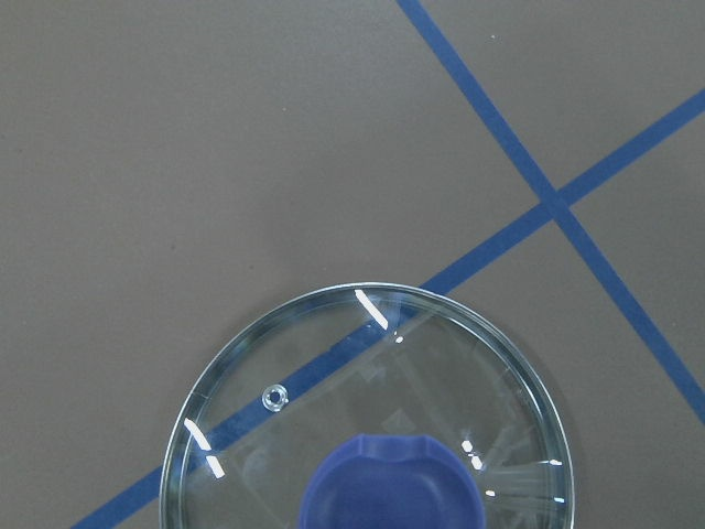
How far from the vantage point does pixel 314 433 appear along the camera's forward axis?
0.744 feet

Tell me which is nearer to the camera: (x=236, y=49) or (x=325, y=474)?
(x=325, y=474)

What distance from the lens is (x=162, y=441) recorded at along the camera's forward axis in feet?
0.722

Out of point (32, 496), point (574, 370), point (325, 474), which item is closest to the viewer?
point (325, 474)

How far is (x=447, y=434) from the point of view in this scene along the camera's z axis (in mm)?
233

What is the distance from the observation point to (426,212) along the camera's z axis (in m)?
0.249

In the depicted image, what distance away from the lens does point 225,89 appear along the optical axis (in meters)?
0.248

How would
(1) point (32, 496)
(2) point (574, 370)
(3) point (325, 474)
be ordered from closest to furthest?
(3) point (325, 474) < (1) point (32, 496) < (2) point (574, 370)

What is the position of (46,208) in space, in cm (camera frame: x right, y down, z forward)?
(-13.8, -2.6, 23.0)

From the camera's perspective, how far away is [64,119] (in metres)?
0.237

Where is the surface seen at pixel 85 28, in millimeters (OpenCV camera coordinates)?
(-129, -115, 245)

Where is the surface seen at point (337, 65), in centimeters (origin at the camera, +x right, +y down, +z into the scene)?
(-0.7, -10.1, 25.6)

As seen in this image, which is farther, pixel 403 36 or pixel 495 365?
pixel 403 36

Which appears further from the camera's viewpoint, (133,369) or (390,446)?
(133,369)

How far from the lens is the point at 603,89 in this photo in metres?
0.269

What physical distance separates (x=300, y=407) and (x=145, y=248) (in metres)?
0.100

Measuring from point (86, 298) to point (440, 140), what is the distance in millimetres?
181

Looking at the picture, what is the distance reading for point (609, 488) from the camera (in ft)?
0.776

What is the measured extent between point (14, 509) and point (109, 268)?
0.349ft

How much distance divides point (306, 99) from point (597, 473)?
225 mm

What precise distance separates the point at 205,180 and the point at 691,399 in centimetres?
25.6

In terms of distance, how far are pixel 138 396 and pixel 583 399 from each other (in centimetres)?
20.3

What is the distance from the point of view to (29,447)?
214 millimetres
